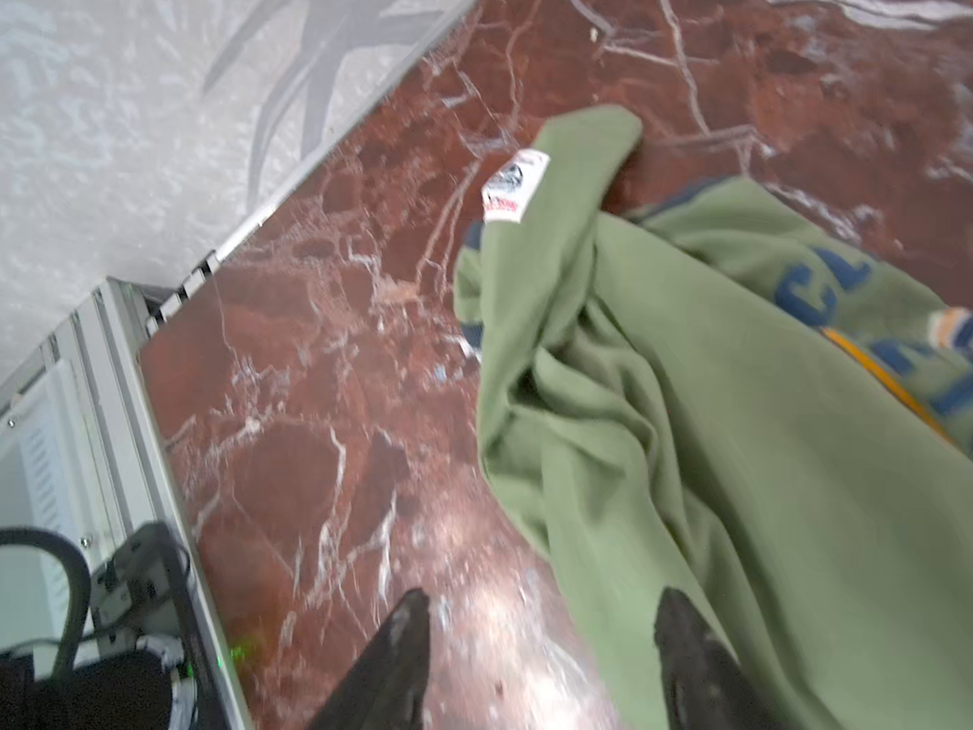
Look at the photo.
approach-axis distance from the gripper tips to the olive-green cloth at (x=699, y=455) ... 8.1cm
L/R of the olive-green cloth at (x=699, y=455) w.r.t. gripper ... Right
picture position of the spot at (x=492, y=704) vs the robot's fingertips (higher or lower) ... Lower
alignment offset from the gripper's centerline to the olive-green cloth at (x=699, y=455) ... 6.5cm right, then 3.0cm down
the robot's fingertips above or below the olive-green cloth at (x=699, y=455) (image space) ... Below
